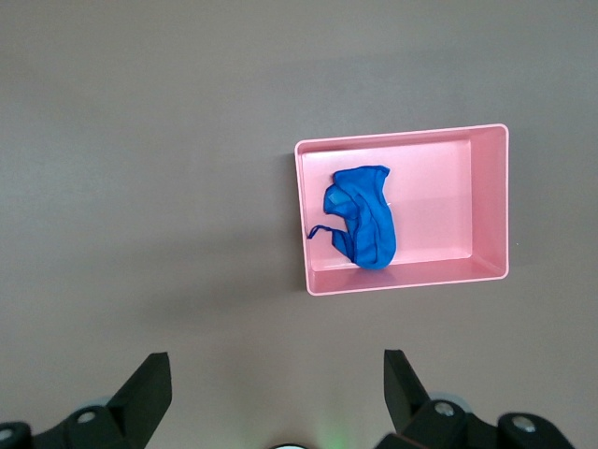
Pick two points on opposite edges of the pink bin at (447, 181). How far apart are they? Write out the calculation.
Real span ≈ 33.8 cm
Edge pixels: (301, 218), (507, 201)
Span in the image = √((507 − 301)² + (218 − 201)²) = 207 px
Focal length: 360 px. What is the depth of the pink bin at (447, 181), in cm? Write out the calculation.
Distance = focal length × real span / span in the image = 360 × 33.8 / 207 = 58.8 cm
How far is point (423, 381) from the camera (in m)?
0.70
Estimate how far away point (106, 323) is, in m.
0.68
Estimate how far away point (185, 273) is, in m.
0.67
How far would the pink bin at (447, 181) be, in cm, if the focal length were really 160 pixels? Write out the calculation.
Distance = focal length × real span / span in the image = 160 × 33.8 / 207 = 26.1 cm
